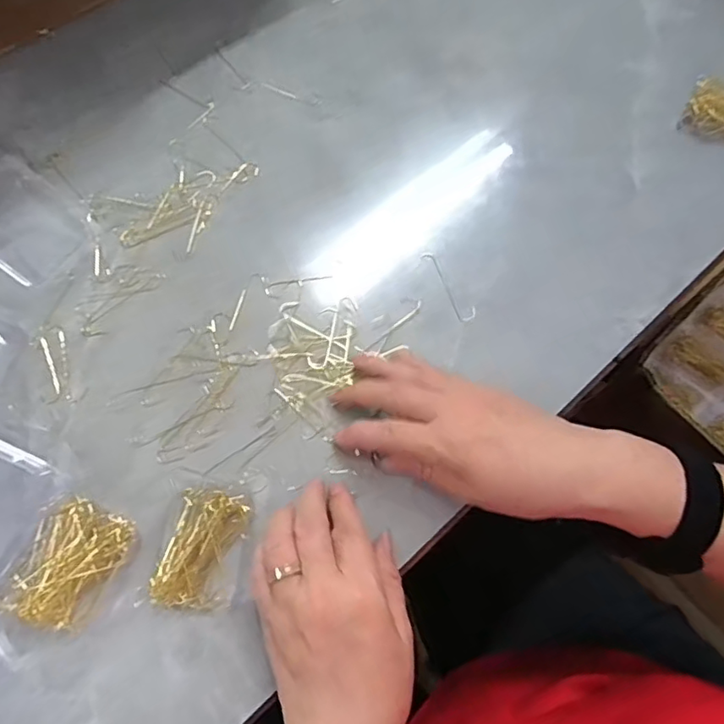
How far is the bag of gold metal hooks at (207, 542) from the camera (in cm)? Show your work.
Edge pixels: (224, 490), (177, 609)
Physical size ≈ 7.8 cm
Size in the image = √((224 - 177)² + (609 - 490)²) = 128 px
Focal length ≈ 570 px
Depth = focal length × physical size / size in the image = 570 × 7.8 / 128 = 34.7 cm
